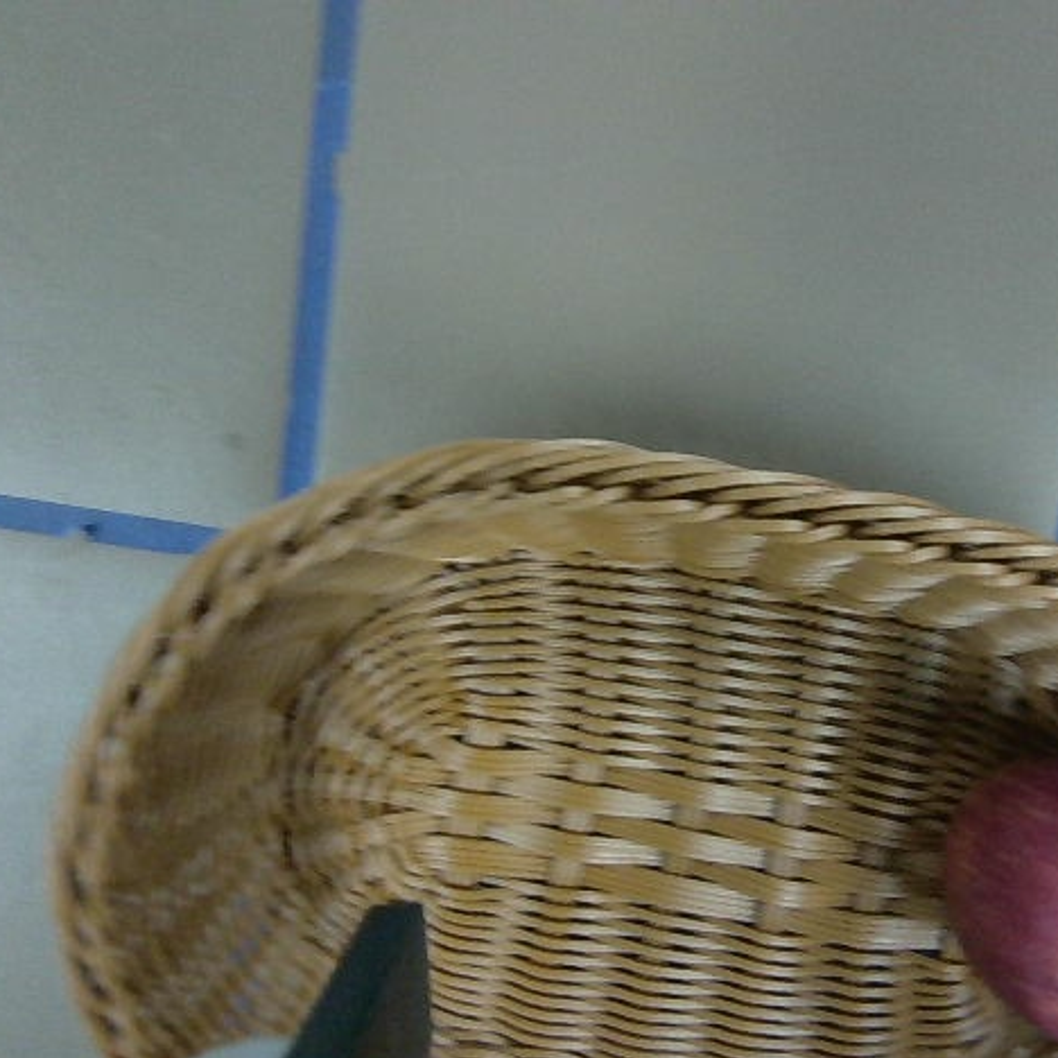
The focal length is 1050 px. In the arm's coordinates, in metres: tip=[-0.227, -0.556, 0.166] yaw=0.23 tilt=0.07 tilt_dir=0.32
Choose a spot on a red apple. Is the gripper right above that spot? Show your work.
Red apple: at (1052, 826)
Going straight down, the gripper lands at: (669, 682)
Gap right in the picture ≈ 0.097 m
Gap up in the picture ≈ -0.032 m
Picture right, in the arm's axes = (cos(yaw), sin(yaw)) = (cos(0.23), sin(0.23)) = (0.974, 0.228)
Picture up, in the arm's axes = (-sin(yaw), cos(yaw)) = (-0.228, 0.974)
Move = gap right · picture right + gap up · picture up = 0.097 · (0.974, 0.228) + (-0.032) · (-0.228, 0.974) = (0.102, -0.009) m
Target = tip + move = (-0.227, -0.556) + (0.102, -0.009) = (-0.125, -0.565) m
Length of the move = √(0.102² + (-0.009)²) = 0.102 m
Lined up (within 0.02 m)? 0.102 ≥ 0.02, so no
